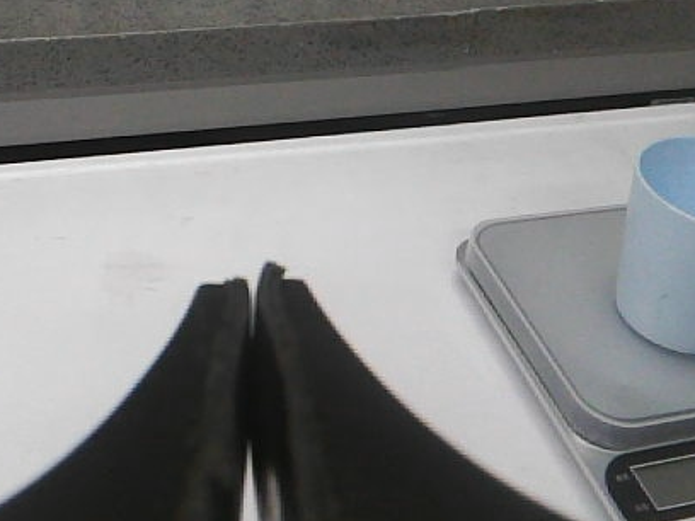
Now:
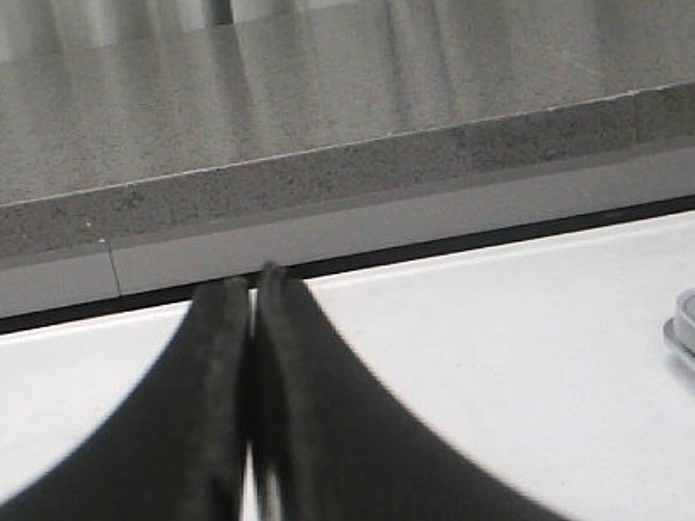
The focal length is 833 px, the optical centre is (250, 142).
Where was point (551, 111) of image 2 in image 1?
[397, 19]
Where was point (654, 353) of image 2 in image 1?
[444, 267]
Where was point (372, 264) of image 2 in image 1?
[205, 143]
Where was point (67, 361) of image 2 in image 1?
out of view
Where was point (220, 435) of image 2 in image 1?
on the gripper
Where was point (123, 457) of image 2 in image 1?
on the gripper
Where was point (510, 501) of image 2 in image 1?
on the gripper
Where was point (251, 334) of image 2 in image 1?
on the gripper
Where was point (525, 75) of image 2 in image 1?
out of view
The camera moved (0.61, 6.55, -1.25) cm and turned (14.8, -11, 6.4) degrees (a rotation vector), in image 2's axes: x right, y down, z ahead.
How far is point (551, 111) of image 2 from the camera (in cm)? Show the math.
Match in image 1: (397, 19)
Lens distortion: small
Corrected for the turn = (397, 19) rotated by (-14.8, 11, -6.4) degrees = (565, 209)
Parallax in y = 209 - 111 = 98 px
Pixels from centre = 209 - 142 = 67 px
Depth = (focal length · move down - pixels from centre · move ahead) / parallax = (833 · 6.55 - 67 · (-1.25)) / 98 = (5456.15 - (-83.75)) / 98 = 5539.9 / 98 = 56.5 cm
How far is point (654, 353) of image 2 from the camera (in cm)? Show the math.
Match in image 1: (444, 267)
Lens distortion: small
Corrected for the turn = (444, 267) rotated by (-14.8, 11, -6.4) degrees = (674, 483)
Parallax in y = 483 - 353 = 130 px
Pixels from centre = 483 - 142 = 341 px
Depth = (focal length · move down - pixels from centre · move ahead) / parallax = (833 · 6.55 - 341 · (-1.25)) / 130 = (5456.15 - (-426.25)) / 130 = 5882.4 / 130 = 45.2 cm
